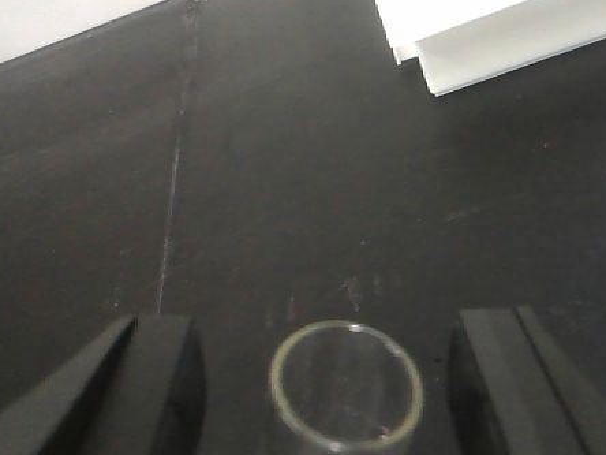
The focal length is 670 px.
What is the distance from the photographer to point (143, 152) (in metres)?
0.434

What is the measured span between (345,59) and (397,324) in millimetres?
204

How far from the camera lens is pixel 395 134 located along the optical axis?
352 millimetres

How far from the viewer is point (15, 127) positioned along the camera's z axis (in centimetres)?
52.6

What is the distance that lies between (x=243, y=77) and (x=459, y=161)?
18.7 cm

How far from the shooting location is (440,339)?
0.263m

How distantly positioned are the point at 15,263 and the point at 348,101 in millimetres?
217

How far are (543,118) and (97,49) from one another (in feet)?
1.297

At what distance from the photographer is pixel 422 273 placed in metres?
0.286

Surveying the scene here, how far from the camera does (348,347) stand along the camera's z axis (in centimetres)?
9.1

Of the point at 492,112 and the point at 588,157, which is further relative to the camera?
the point at 492,112

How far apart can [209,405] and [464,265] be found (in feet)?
0.393

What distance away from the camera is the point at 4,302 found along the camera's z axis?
1.257ft

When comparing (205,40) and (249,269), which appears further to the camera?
(205,40)

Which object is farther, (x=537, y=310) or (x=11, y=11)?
(x=11, y=11)

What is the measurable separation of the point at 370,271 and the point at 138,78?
29.1cm

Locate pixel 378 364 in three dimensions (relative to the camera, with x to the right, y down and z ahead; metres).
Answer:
(0.010, 0.018, 0.090)

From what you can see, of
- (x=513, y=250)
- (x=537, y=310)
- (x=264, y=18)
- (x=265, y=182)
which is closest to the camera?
(x=537, y=310)

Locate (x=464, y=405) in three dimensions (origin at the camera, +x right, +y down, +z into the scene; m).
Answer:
(0.024, 0.026, 0.102)

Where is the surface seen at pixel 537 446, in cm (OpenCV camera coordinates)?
(2.9, 2.7, 8.5)

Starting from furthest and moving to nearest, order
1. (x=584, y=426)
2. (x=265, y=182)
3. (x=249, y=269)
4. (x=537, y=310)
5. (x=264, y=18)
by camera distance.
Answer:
(x=264, y=18)
(x=265, y=182)
(x=249, y=269)
(x=537, y=310)
(x=584, y=426)

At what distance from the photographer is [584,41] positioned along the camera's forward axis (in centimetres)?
33.7

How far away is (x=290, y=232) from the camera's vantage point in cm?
33.3
